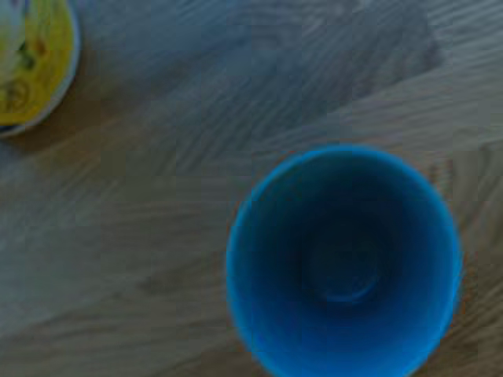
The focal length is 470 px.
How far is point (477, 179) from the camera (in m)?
0.263
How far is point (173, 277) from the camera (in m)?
0.287
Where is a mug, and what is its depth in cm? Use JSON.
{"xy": [343, 269], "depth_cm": 26.4}
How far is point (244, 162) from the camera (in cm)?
29.0
